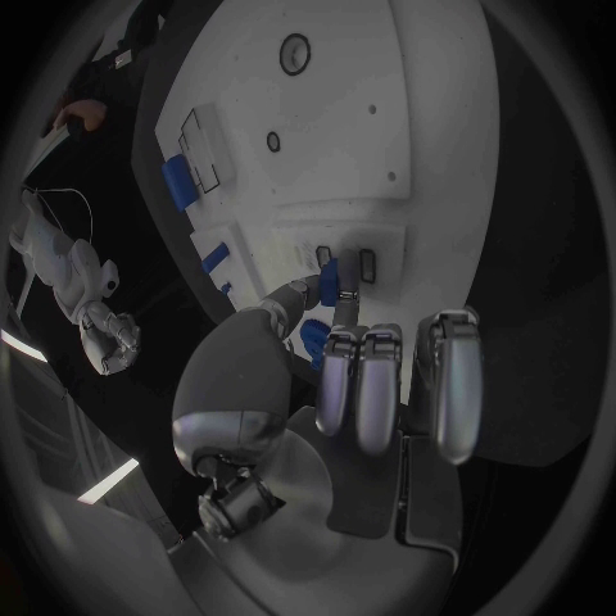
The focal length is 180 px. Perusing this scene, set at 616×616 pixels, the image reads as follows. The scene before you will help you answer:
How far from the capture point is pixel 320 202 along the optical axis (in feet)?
0.406

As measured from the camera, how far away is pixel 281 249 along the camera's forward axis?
0.548 ft

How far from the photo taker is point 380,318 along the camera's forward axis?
0.520 feet

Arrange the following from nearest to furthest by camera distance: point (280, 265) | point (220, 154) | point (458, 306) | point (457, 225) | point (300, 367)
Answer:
point (457, 225), point (458, 306), point (220, 154), point (280, 265), point (300, 367)

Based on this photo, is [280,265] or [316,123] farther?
[280,265]

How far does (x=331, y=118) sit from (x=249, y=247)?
163 mm

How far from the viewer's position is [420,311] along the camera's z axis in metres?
0.127

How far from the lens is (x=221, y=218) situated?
0.681 feet

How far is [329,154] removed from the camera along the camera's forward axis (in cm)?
9.0

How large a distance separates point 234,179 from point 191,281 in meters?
0.509

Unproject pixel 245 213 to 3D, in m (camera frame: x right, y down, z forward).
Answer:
(-0.072, -0.085, 0.176)

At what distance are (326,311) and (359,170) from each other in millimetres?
133

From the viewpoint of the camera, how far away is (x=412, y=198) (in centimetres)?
8.5

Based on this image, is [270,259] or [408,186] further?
[270,259]

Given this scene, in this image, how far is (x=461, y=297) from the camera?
0.319ft

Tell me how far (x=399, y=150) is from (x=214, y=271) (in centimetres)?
31.0

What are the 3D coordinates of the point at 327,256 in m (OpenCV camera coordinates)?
(0.014, -0.035, 0.140)

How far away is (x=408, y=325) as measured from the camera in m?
0.142

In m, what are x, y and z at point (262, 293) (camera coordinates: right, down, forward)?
(-0.071, -0.019, 0.252)

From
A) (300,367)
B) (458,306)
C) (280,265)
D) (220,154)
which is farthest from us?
(300,367)

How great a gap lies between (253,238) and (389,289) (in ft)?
0.510

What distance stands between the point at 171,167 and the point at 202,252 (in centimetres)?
13.7

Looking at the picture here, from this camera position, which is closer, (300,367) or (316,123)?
(316,123)
